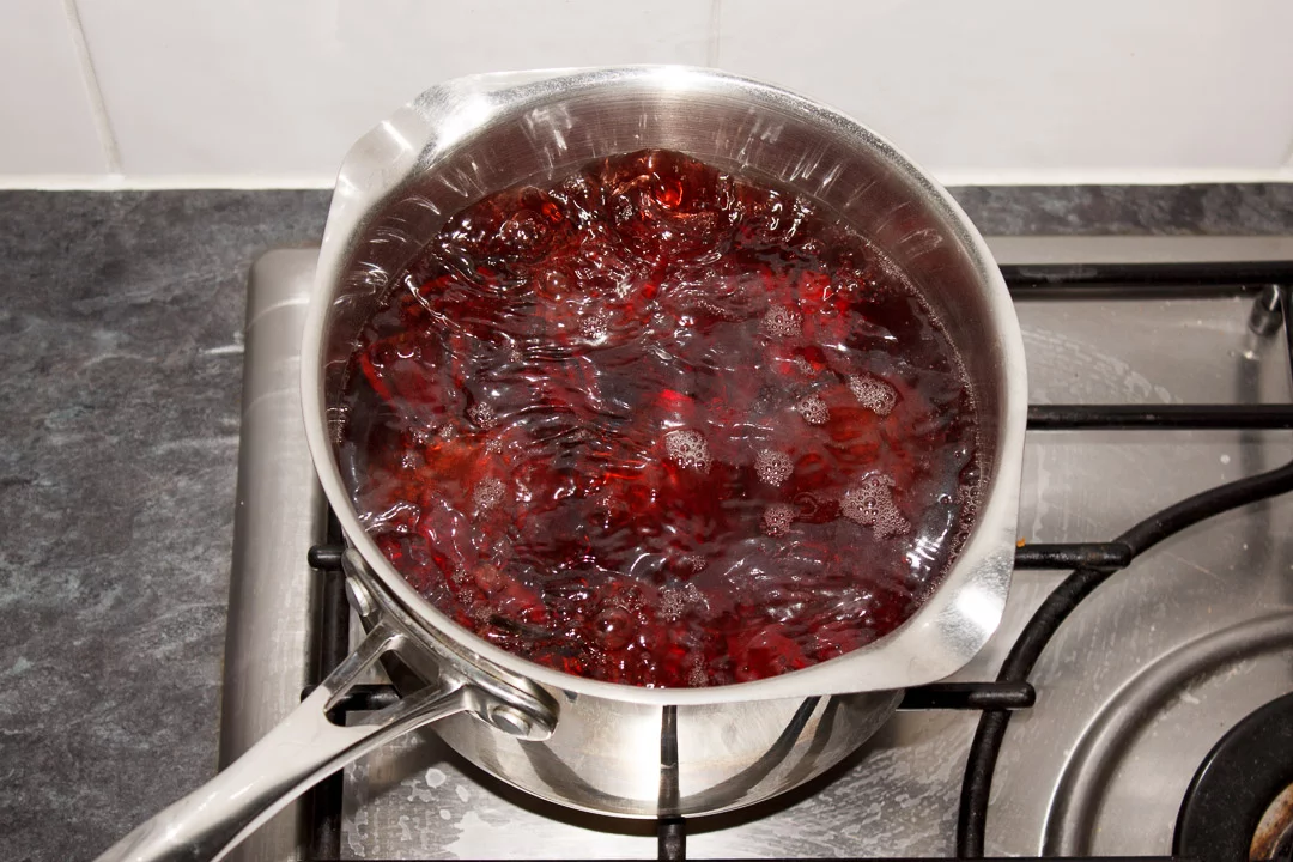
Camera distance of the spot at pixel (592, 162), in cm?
Around 53.2 cm
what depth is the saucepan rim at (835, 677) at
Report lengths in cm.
Around 42.1 cm
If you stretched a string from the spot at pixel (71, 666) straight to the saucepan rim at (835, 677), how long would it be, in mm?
Around 258 mm
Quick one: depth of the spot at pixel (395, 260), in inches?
Around 20.0 in
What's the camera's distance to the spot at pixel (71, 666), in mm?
Around 555 mm
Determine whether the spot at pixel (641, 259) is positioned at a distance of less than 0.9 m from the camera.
Yes
